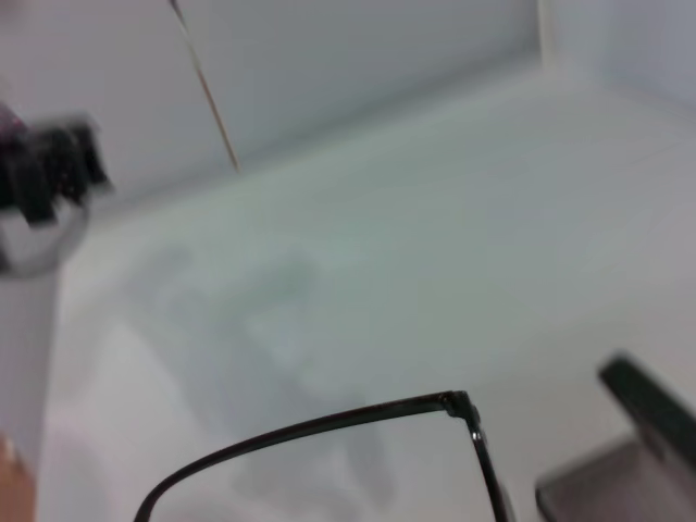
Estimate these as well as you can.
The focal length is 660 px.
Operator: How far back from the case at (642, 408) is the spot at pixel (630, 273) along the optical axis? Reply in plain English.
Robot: by 0.178 m
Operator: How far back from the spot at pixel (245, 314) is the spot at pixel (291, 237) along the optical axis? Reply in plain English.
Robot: by 0.079 m
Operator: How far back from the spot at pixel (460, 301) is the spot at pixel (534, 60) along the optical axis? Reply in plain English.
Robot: by 0.304 m
